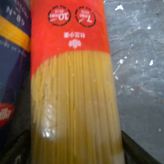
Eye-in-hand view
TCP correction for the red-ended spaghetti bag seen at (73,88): 0.0 inches right, 2.1 inches up.
